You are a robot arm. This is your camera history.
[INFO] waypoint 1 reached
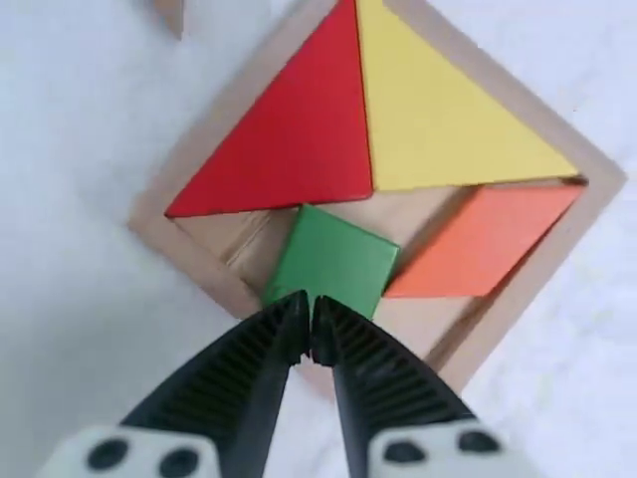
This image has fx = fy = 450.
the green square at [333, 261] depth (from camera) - 148 mm
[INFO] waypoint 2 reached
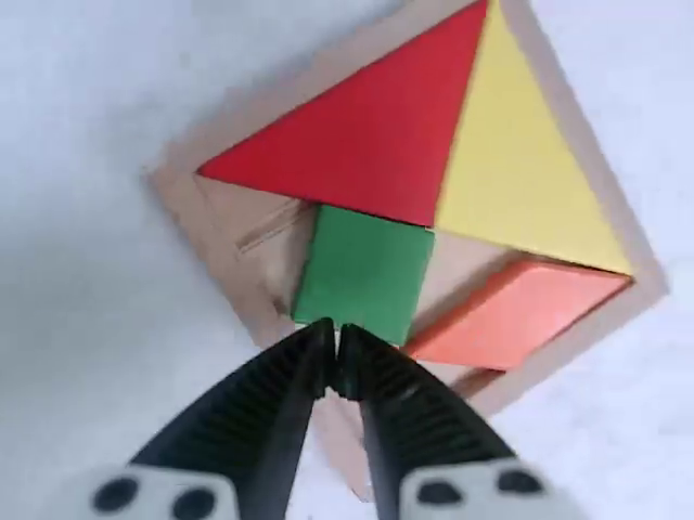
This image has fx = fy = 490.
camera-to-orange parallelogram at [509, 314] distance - 153 mm
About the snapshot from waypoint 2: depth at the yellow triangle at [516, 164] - 148 mm
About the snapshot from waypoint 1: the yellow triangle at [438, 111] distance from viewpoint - 149 mm
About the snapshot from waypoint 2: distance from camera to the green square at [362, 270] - 144 mm
